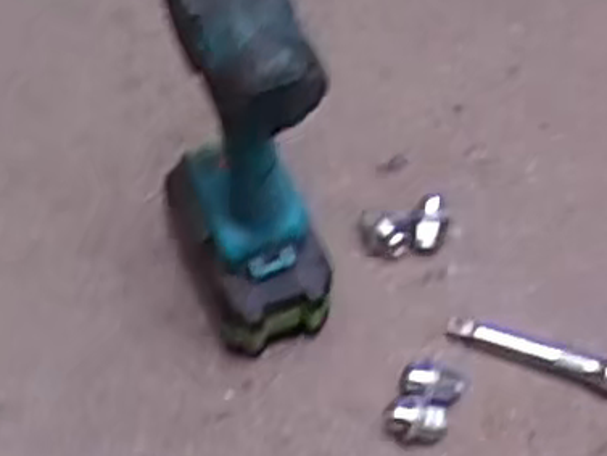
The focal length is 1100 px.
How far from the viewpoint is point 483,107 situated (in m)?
0.841

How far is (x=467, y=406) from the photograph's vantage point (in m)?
0.707

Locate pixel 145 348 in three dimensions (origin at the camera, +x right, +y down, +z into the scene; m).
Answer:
(-0.105, 0.080, 0.722)

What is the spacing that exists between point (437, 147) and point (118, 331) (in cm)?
27.0

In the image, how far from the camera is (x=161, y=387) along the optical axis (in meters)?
0.711

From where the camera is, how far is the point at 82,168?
0.824 meters

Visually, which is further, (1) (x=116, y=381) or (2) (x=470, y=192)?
(2) (x=470, y=192)

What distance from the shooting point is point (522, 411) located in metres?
0.708

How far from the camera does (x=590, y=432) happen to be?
701 mm

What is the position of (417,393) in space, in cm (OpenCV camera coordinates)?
(7.3, 10.6, 69.9)

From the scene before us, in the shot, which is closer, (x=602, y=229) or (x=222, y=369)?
(x=222, y=369)

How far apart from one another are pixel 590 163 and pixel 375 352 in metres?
0.225

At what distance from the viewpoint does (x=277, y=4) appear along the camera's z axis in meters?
0.538

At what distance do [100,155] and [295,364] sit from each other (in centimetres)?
23.3

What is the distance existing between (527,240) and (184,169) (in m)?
0.252

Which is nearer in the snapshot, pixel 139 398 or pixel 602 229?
pixel 139 398

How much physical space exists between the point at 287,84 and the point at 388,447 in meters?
0.277

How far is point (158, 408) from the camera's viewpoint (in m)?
0.705

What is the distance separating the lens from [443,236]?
77.5 centimetres

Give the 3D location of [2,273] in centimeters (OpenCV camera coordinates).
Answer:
(-21.3, 3.2, 76.7)

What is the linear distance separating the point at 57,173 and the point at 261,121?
30.5cm
